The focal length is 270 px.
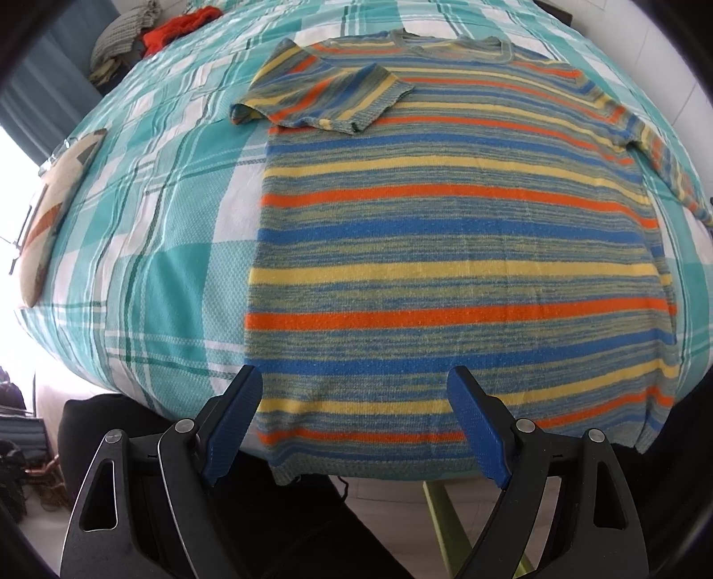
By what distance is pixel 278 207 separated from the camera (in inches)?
6.92

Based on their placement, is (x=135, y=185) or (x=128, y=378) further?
(x=135, y=185)

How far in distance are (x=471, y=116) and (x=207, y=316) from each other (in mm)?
262

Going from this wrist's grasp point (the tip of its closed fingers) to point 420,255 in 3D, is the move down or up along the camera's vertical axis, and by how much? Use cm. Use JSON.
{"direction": "up", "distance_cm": 5.8}

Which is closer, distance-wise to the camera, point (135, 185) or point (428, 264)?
point (428, 264)

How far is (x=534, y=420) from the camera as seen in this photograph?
12.9 centimetres

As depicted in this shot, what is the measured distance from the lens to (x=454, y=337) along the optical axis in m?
0.144

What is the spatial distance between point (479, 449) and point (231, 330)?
15.5cm

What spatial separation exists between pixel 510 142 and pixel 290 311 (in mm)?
212

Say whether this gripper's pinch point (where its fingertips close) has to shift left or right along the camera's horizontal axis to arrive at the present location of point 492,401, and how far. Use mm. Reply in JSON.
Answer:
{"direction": "right", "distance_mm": 49}

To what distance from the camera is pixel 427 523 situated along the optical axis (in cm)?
46.4

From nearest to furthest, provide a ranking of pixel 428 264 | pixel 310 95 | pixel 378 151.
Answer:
pixel 428 264, pixel 378 151, pixel 310 95

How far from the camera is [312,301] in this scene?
0.161m

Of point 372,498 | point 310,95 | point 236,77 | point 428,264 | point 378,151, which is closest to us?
point 428,264

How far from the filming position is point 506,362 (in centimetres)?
13.6

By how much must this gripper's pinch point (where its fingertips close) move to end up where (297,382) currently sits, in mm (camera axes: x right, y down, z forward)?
(-34, 18, 27)

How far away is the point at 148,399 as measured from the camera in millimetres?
188

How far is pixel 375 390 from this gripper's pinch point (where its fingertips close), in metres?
0.030

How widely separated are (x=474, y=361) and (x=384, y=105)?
21.4cm

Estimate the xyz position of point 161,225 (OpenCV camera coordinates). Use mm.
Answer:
(-175, -64, 201)

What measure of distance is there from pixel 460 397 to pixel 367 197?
13.2 cm

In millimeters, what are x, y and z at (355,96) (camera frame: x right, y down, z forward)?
(3, -183, 205)

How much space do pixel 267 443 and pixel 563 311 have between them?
214mm

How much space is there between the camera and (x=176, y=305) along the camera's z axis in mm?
176

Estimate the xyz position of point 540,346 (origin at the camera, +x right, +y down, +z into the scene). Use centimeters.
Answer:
(11.1, 3.1, 13.3)

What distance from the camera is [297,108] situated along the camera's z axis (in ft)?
0.674

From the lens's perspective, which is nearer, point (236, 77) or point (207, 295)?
point (207, 295)
